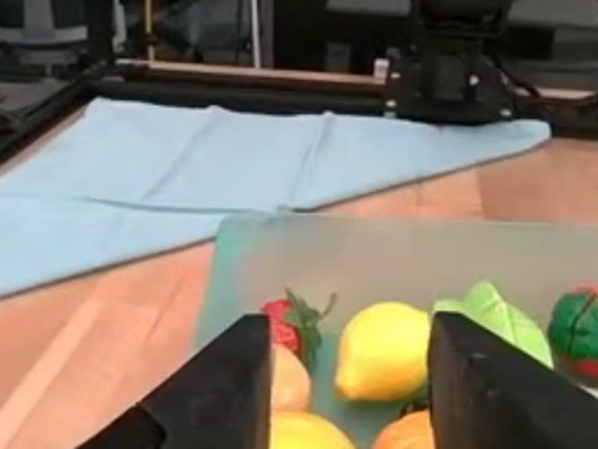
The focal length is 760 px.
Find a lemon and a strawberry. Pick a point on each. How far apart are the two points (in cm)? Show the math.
Lemon: pixel (384, 340), depth ≈ 34.0 cm
Strawberry: pixel (290, 312), depth ≈ 37.1 cm
Offset in the image plane ≈ 4.3 cm
Depth offset = 37.1 − 34.0 = 3.1 cm
Straight-line distance = √(offset in the image plane² + depth offset²) = √(4.3² + 3.1²) = 5.3 cm
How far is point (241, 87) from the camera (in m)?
0.806
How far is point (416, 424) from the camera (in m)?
0.286
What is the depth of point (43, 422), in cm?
33.6
